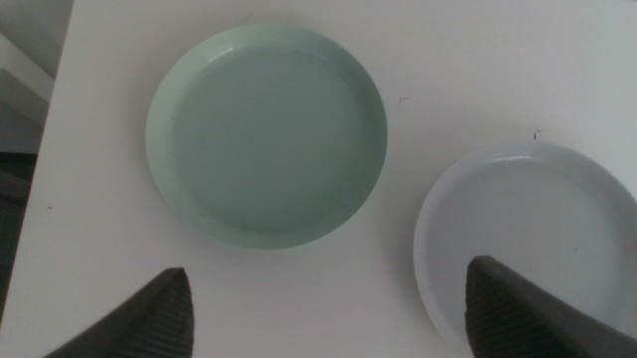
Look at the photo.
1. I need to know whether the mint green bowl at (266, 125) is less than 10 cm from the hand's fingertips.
no
